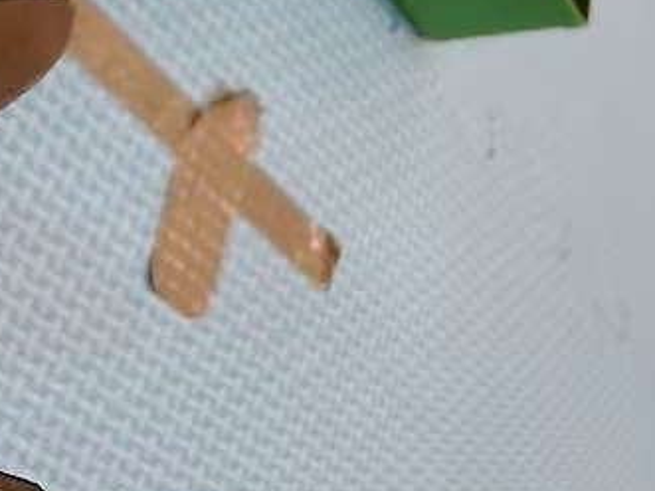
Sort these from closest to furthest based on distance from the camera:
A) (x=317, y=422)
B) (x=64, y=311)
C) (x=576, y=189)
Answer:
(x=64, y=311), (x=317, y=422), (x=576, y=189)

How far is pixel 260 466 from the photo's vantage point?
0.365 metres

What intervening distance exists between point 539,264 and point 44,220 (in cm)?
24.5

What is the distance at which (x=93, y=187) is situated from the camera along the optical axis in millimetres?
318

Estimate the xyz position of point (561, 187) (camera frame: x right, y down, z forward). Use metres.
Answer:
(0.085, -0.021, 0.529)

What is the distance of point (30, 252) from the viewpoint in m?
0.300

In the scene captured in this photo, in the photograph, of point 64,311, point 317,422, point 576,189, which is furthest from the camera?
point 576,189

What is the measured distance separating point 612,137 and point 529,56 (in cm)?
8.0

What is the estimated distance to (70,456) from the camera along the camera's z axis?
306 mm

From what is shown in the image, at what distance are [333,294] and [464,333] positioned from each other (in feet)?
0.255

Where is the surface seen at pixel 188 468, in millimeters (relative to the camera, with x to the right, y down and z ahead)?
(-32, 53, 341)

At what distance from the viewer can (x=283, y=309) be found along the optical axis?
1.238 ft

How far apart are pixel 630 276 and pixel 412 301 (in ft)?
0.595

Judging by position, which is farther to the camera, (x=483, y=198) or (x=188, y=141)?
(x=483, y=198)

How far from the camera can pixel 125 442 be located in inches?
12.67

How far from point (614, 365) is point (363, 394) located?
0.627 ft

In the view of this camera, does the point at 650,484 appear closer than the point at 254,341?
No

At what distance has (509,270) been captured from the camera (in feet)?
1.605

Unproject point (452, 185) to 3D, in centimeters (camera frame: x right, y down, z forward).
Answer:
(3.9, -1.9, 45.7)

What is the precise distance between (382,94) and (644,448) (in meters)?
0.248

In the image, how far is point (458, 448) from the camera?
0.454 m

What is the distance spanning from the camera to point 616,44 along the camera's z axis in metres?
0.585
